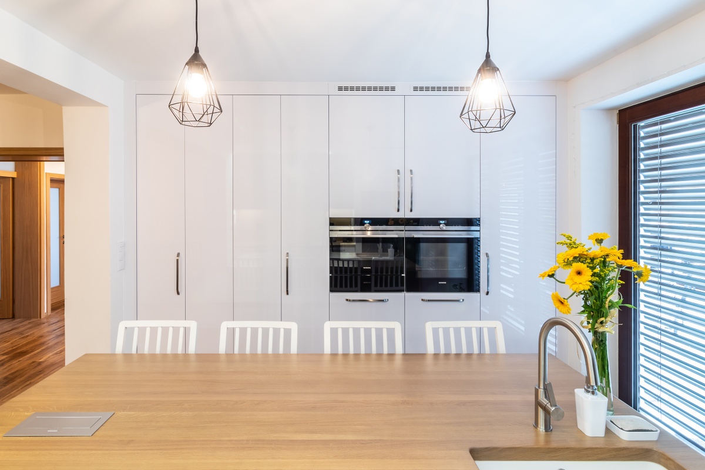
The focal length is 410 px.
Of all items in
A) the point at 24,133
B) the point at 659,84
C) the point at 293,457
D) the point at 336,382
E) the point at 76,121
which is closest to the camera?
the point at 293,457

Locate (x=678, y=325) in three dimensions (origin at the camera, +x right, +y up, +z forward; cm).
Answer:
(184, -51, 228)

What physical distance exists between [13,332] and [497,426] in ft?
18.6

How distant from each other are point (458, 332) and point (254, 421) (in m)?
2.10

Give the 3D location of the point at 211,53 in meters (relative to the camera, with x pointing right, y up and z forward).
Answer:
(-0.85, 1.10, 2.45)

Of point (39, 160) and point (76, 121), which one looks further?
point (39, 160)

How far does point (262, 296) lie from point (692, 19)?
2.96 m

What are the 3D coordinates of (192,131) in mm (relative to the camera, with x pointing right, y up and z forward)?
(-1166, 754, 2965)

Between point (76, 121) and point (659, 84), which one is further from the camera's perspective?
point (76, 121)

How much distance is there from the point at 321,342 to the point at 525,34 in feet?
7.74

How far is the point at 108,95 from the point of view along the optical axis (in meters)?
2.78

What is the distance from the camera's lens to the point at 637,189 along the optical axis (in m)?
2.65

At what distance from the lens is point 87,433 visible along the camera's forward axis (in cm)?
117

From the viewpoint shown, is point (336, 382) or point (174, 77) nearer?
point (336, 382)

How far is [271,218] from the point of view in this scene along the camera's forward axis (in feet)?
9.80

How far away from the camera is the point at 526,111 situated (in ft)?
9.85

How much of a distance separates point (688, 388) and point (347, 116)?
8.69 feet

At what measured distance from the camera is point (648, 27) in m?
2.11

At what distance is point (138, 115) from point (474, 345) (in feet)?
9.38

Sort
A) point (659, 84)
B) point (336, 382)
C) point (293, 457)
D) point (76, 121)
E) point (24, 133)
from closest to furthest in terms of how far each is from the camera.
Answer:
point (293, 457) → point (336, 382) → point (659, 84) → point (76, 121) → point (24, 133)

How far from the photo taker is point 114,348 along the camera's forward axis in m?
2.98

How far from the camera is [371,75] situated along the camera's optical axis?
284 centimetres

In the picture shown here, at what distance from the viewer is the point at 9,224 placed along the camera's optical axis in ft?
17.4
